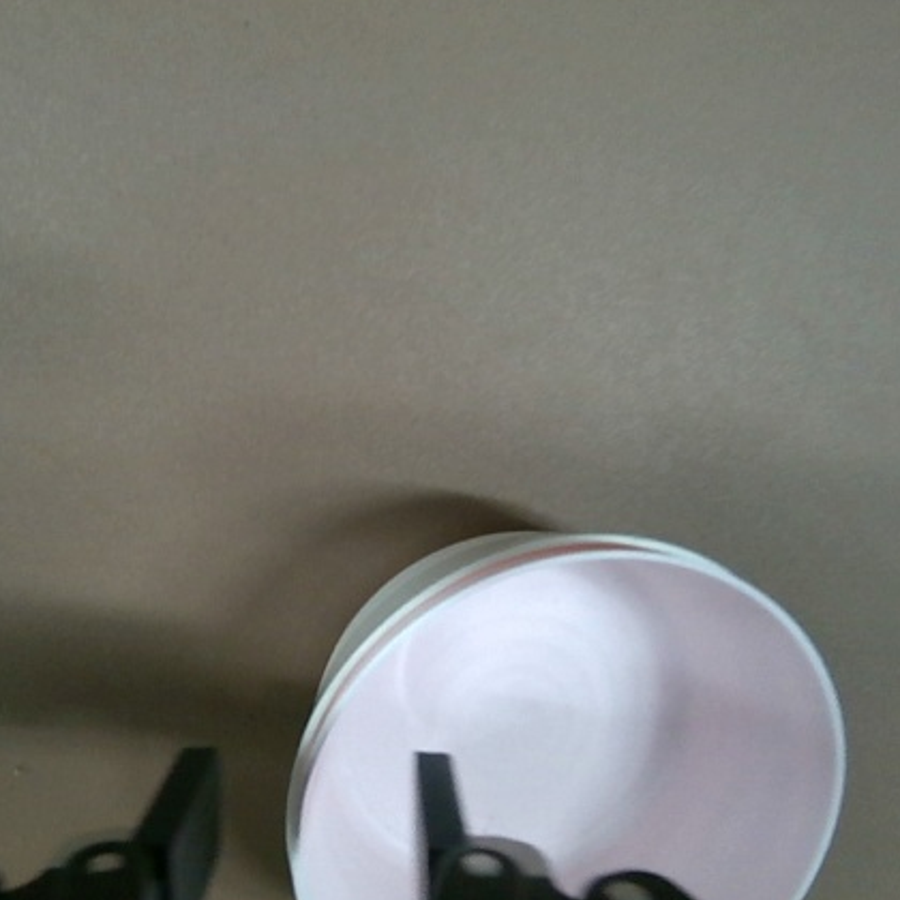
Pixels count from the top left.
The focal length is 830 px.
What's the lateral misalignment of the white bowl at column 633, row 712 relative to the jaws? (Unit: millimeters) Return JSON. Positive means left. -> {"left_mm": -77}
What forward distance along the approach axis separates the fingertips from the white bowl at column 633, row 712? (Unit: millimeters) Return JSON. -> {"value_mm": 45}
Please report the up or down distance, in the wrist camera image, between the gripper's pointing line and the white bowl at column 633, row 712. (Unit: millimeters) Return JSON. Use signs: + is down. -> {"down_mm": -9}
